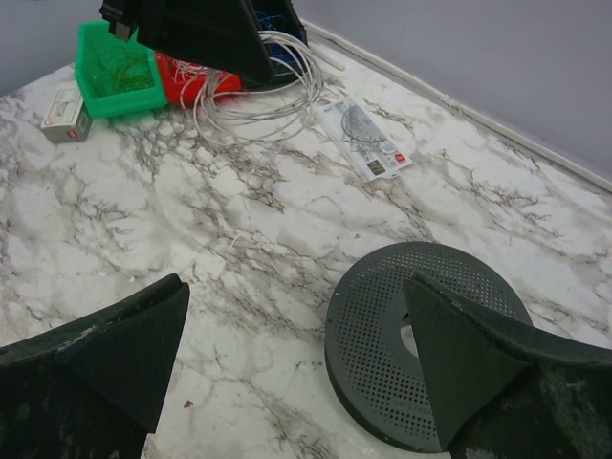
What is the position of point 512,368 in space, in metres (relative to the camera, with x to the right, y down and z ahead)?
(0.038, 0.026, 0.070)

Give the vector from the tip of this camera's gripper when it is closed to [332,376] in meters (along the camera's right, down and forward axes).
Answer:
(0.029, 0.122, 0.217)

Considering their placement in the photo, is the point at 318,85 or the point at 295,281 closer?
the point at 295,281

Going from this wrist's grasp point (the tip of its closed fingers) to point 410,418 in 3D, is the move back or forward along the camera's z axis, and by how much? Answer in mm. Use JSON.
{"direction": "forward", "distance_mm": 169}

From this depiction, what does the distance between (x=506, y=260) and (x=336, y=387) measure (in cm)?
27.1

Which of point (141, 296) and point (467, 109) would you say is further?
point (467, 109)

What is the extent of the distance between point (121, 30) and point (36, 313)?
15.51 inches

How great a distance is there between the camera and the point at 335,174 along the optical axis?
21.60 inches

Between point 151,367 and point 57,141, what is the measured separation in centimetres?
62.5

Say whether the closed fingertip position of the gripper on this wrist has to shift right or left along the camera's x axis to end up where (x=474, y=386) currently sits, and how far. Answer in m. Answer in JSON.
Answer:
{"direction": "right", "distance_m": 0.044}

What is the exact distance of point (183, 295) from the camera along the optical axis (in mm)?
147

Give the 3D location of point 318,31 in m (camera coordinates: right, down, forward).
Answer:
(0.020, -0.405, 0.751)

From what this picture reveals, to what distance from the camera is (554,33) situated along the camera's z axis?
1.569 feet

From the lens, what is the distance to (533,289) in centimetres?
44.7

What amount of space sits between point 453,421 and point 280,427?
321mm

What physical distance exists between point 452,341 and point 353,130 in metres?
0.530

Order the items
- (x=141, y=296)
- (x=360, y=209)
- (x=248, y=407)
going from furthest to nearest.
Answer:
(x=360, y=209)
(x=248, y=407)
(x=141, y=296)

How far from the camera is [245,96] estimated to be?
2.119 ft

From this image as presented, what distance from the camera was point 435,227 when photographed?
0.497 m

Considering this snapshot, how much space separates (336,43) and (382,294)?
556 mm

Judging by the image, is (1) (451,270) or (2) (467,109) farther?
(2) (467,109)

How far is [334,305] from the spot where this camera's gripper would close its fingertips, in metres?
0.233

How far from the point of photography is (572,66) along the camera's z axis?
0.486 m

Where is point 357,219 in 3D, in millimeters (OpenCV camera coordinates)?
(65, -17, 507)

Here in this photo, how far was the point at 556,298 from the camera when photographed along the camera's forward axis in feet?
1.444

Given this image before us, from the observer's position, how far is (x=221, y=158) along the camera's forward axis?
0.571 m

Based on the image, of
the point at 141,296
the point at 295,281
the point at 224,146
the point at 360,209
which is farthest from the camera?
the point at 224,146
